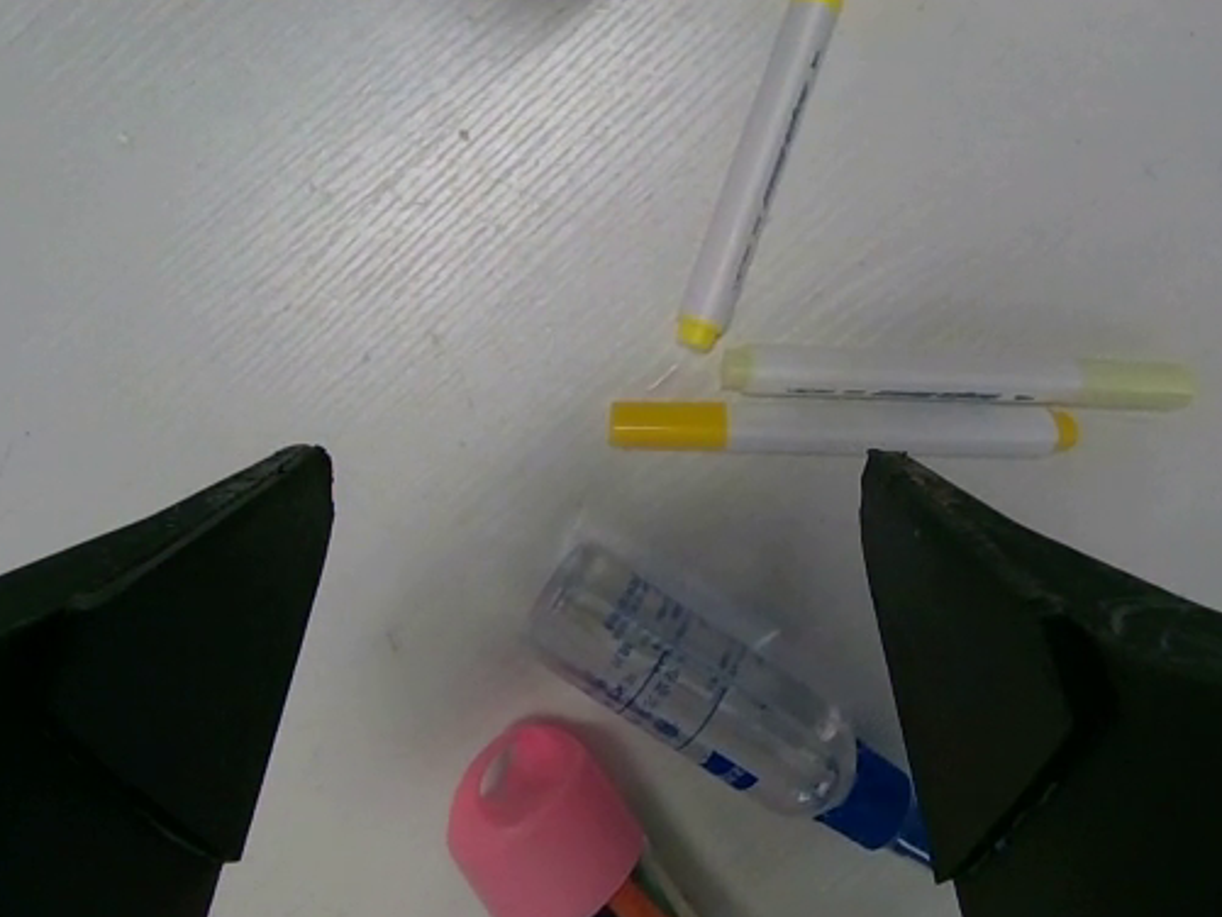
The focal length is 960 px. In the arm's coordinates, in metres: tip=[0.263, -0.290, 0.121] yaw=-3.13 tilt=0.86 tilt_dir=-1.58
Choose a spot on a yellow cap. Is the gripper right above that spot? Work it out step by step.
Yellow cap: at (640, 425)
Spot straight below the gripper: (598, 414)
Offset right in the picture ≈ 0.011 m
Offset up in the picture ≈ -0.003 m
Picture right, in the arm's axes = (cos(yaw), sin(yaw)) = (cos(-3.13), sin(-3.13)) = (-1.000, -0.012)
Picture up, in the arm's axes = (-sin(yaw), cos(yaw)) = (0.012, -1.000)
Move = offset right × picture right + offset up × picture up = 0.011 × (-1.000, -0.012) + (-0.003) × (0.012, -1.000) = (-0.011, 0.003) m
Target = tip + move = (0.263, -0.290) + (-0.011, 0.003) = (0.252, -0.287) m
Distance to move = √((-0.011)² + 0.003²) = 0.011 m
Lined up (within 0.02 m)? 0.011 < 0.02, so yes
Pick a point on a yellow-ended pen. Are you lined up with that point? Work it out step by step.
Yellow-ended pen: at (771, 128)
Spot straight below the gripper: (598, 414)
Offset right in the picture ≈ 0.045 m
Offset up in the picture ≈ 0.075 m
Picture right, in the arm's axes = (cos(yaw), sin(yaw)) = (cos(-3.13), sin(-3.13)) = (-1.000, -0.012)
Picture up, in the arm's axes = (-sin(yaw), cos(yaw)) = (0.012, -1.000)
Move = offset right × picture right + offset up × picture up = 0.045 × (-1.000, -0.012) + 0.075 × (0.012, -1.000) = (-0.044, -0.076) m
Target = tip + move = (0.263, -0.290) + (-0.044, -0.076) = (0.219, -0.366) m
Distance to move = √((-0.044)² + (-0.076)²) = 0.088 m
Lined up (within 0.02 m)? 0.088 ≥ 0.02, so no
